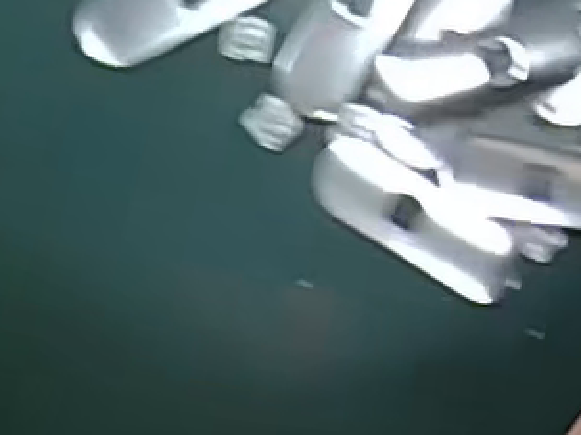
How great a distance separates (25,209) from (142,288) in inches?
1.36

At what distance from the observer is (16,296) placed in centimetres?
29.9

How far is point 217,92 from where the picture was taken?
0.947 feet

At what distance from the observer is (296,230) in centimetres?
28.3

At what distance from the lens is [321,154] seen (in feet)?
0.926

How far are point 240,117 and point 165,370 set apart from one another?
62mm

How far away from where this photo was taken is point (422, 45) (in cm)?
27.9

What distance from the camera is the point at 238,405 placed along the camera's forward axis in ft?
0.937

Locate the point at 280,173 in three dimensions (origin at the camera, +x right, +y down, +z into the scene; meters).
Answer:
(-0.002, -0.010, 0.284)

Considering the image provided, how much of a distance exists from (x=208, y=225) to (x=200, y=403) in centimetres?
4.1

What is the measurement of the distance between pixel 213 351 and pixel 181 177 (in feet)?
0.136

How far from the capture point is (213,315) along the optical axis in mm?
288

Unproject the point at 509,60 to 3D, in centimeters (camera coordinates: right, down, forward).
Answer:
(5.0, -3.6, 27.4)

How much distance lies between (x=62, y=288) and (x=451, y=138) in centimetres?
9.9

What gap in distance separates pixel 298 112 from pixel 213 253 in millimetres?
39

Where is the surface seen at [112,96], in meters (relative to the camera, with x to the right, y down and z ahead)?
(-0.042, -0.029, 0.294)

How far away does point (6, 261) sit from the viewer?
30.0 centimetres

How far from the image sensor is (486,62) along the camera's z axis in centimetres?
27.6
